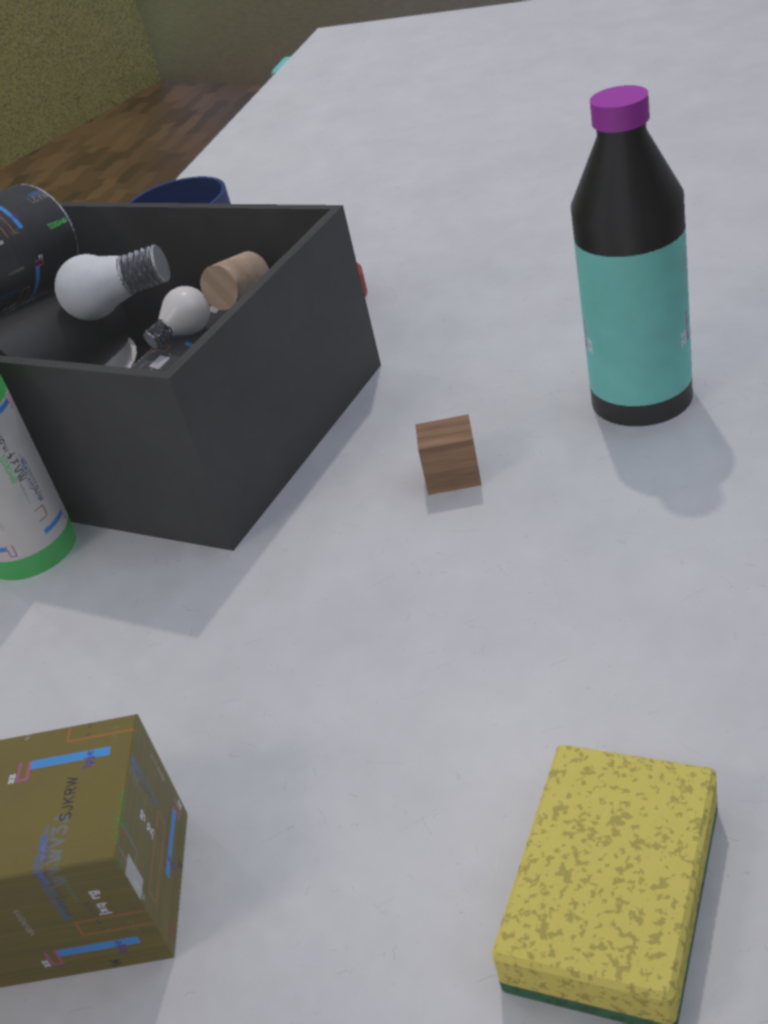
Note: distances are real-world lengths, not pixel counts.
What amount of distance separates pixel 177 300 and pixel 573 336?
265mm

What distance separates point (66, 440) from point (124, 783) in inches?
10.97

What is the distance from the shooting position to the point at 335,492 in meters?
0.69

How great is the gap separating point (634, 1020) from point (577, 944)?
32mm

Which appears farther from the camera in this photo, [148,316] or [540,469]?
[148,316]

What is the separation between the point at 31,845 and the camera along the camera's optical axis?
436 millimetres

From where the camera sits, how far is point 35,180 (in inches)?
148.17

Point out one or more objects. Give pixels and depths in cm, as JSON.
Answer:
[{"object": "bulb", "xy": [108, 280], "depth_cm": 73.8}, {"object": "cylinder", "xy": [231, 279], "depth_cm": 72.4}]

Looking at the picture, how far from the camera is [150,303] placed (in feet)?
2.79

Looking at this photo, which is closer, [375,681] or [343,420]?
[375,681]

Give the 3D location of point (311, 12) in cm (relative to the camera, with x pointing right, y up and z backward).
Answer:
(-23.6, 162.9, -373.4)

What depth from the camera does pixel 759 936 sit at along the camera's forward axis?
424 mm

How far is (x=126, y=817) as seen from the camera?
44.3 cm

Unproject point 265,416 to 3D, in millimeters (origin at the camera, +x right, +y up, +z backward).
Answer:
(-70, 57, -680)

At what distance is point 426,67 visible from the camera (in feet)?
4.21

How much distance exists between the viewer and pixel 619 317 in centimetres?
64.0

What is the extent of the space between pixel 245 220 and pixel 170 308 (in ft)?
0.27
